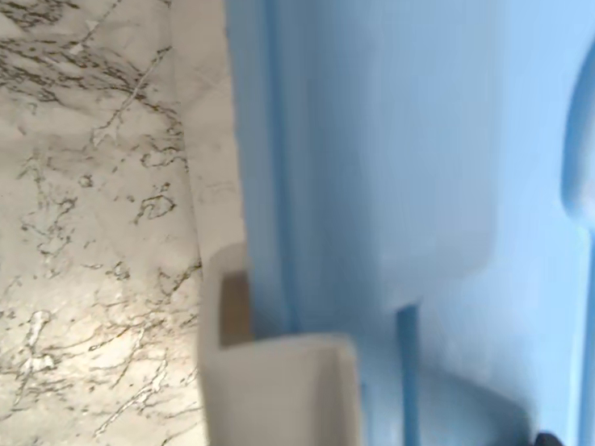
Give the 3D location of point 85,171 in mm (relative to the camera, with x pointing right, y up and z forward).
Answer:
(-78, 20, 221)

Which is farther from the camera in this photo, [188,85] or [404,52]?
[188,85]

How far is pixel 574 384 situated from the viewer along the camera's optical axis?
92mm

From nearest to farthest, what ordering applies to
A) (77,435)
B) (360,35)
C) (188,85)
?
1. (360,35)
2. (188,85)
3. (77,435)

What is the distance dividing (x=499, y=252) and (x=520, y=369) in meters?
0.021

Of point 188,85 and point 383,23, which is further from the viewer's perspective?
point 188,85

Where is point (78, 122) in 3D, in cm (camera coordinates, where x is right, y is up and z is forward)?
(-7.9, 3.7, 21.5)

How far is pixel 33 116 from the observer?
20.8 centimetres

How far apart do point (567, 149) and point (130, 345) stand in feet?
0.705

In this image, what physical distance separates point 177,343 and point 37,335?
0.179ft

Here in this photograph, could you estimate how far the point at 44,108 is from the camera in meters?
0.209

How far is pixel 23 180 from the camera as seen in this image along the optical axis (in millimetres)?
214

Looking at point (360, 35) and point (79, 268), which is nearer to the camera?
point (360, 35)

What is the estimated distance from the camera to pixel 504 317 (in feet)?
0.247

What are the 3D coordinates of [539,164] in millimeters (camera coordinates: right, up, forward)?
(34, 8, 70)

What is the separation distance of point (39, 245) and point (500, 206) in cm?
19.7

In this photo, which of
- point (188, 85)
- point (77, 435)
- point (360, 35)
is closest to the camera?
point (360, 35)

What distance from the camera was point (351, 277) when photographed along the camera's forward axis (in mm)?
61

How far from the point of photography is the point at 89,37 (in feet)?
0.681

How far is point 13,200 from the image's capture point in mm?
215

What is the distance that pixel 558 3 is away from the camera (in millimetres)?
63

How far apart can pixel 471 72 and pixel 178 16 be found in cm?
18.2
